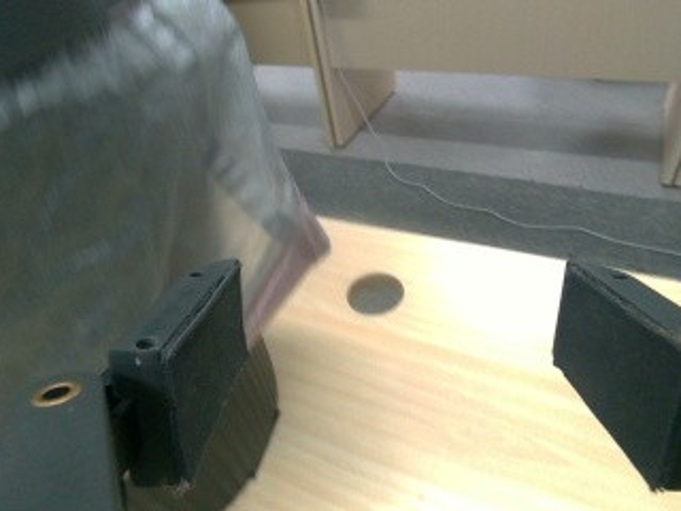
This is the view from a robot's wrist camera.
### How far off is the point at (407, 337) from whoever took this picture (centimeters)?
36.4 centimeters

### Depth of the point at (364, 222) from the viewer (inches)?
59.1 inches

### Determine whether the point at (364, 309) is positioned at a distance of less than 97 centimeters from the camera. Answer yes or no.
yes

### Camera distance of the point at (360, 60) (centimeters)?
162.5 centimeters

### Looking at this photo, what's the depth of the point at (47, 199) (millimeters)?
143 millimeters

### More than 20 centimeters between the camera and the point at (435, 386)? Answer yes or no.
yes

